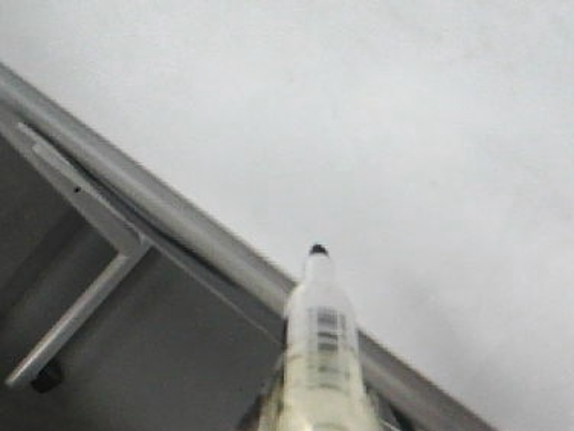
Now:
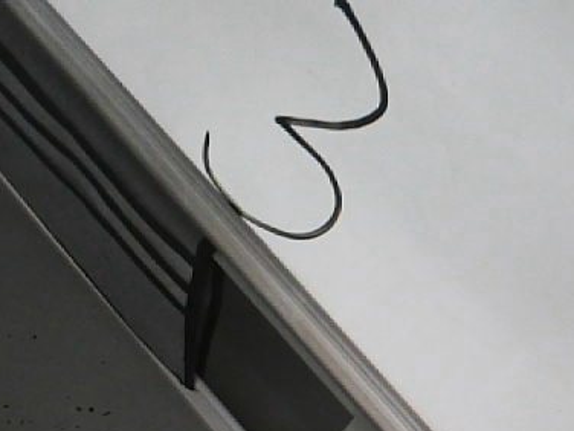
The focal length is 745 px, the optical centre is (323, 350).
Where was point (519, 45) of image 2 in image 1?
out of view
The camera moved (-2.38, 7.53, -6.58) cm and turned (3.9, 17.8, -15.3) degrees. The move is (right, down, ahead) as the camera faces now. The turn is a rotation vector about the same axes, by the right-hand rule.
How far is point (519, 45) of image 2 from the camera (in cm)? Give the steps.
Match in image 1: out of view, so can't triangulate
Depth by eye ~ 26.4 cm
